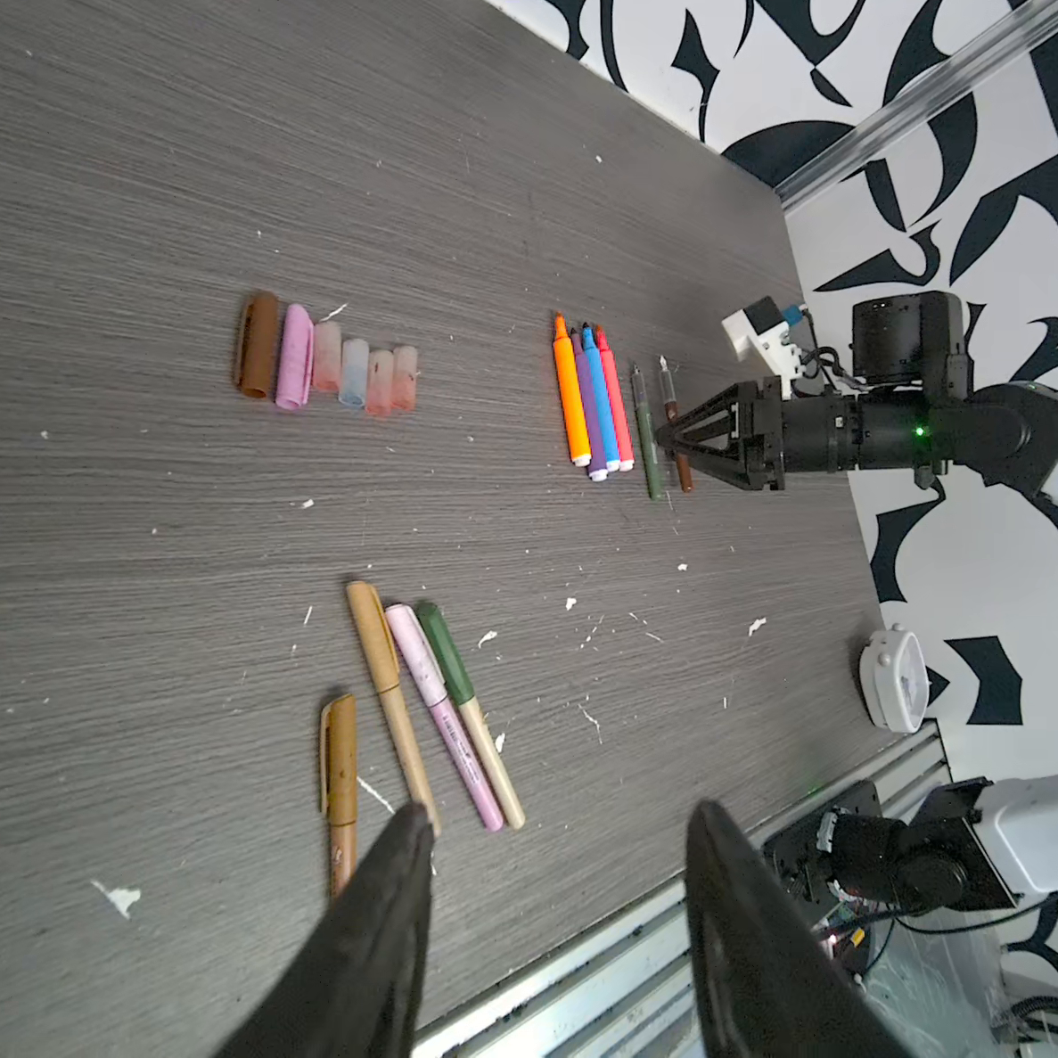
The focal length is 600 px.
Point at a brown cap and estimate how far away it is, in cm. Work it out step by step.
Location: (258, 347)
Opposite edges: (257, 396), (260, 291)
Span in pixels = √((260 − 257)² + (396 − 291)²) = 105 px
Real span ≈ 5.9 cm
Distance = focal length × real span ÷ span in pixels = 600 × 5.9 ÷ 105 = 33.7 cm
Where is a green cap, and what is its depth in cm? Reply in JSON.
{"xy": [430, 614], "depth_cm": 35.2}
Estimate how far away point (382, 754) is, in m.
0.328
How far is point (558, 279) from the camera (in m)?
0.520
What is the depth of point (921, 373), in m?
0.433
